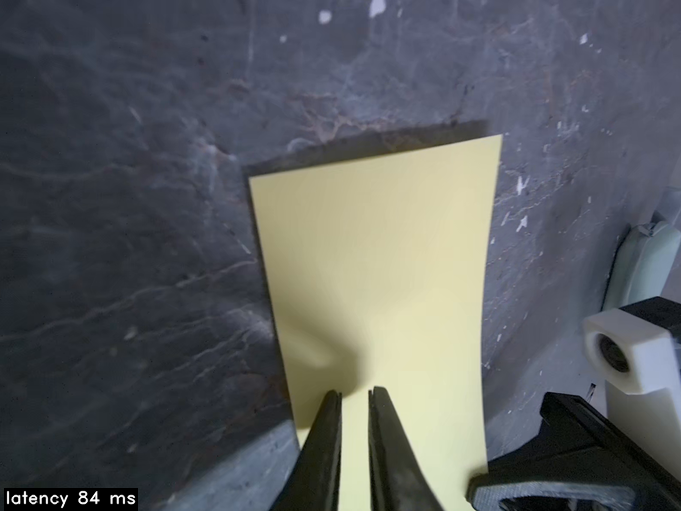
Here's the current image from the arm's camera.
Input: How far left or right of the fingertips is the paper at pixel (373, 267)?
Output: Right by 0.7 cm.
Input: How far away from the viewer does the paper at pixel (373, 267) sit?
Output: 9.5 cm.
